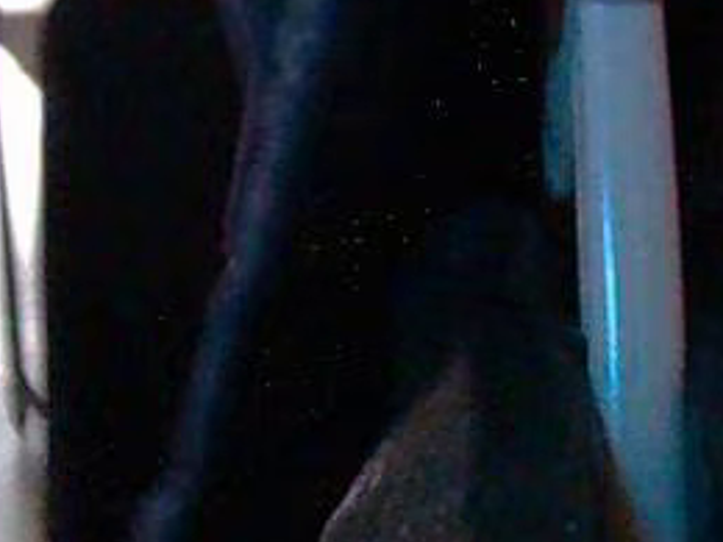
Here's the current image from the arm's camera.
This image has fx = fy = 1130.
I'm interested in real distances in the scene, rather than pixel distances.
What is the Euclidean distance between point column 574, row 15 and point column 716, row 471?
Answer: Best guess: 3.6 cm.
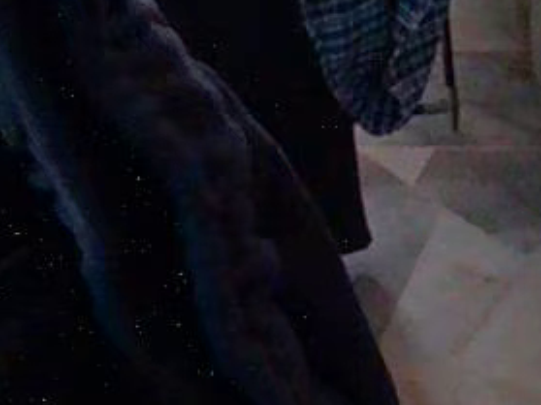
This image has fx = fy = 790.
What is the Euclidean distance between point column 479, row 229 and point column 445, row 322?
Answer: Best guess: 16.9 cm.
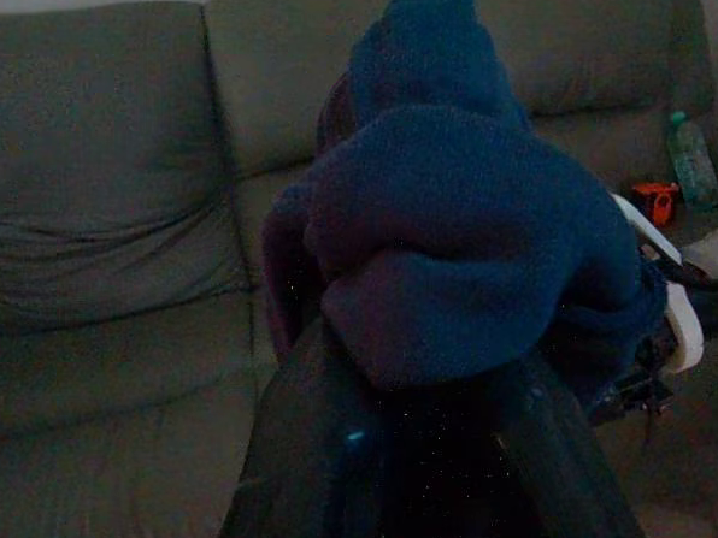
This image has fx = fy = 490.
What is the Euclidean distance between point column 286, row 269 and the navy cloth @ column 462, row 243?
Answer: Best guess: 4.2 cm.
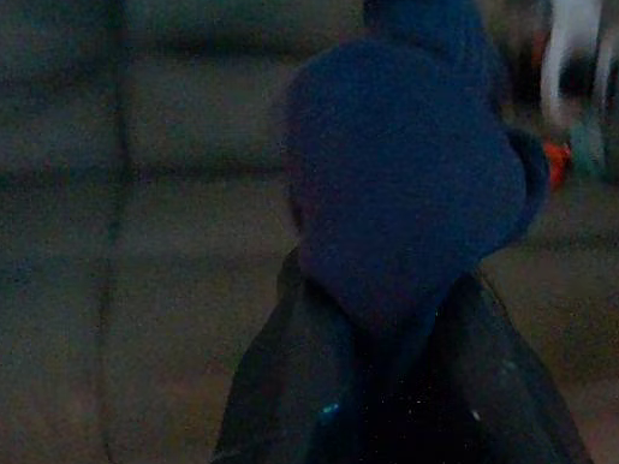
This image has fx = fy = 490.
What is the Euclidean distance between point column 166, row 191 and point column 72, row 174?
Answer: Best guess: 16.5 cm.
